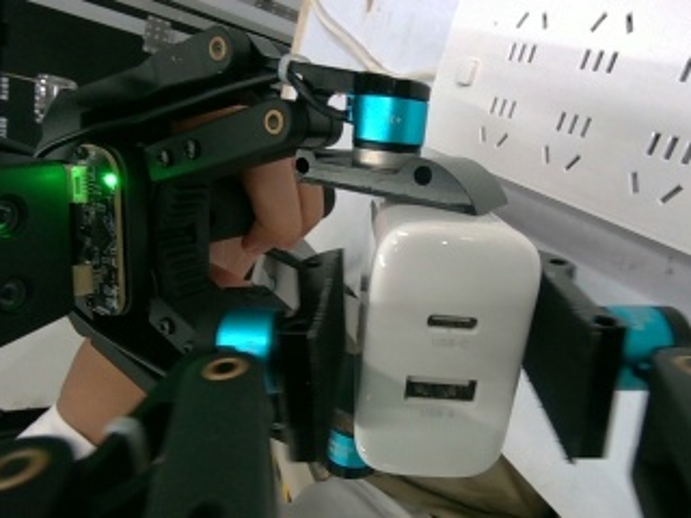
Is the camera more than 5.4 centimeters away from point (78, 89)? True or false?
true
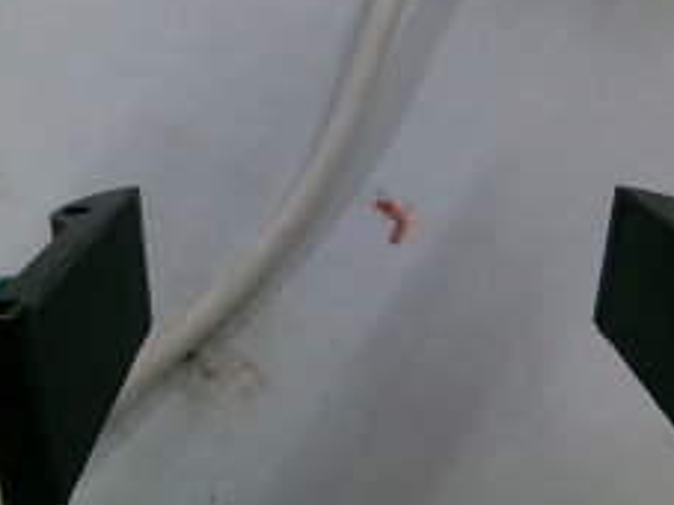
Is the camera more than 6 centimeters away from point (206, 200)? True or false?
true
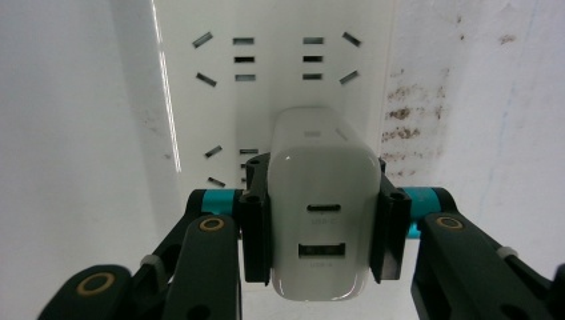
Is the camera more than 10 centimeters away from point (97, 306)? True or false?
false
